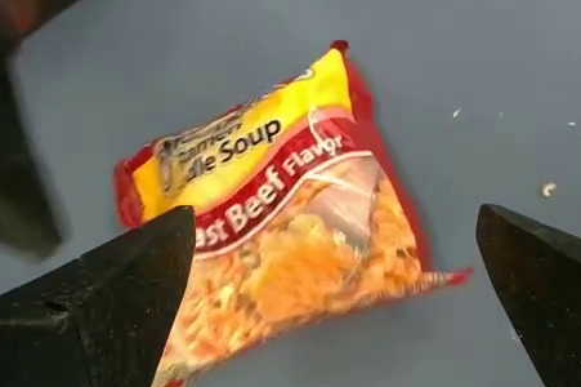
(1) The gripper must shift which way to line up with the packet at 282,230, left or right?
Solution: left
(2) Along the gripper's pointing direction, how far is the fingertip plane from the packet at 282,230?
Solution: 4 centimetres
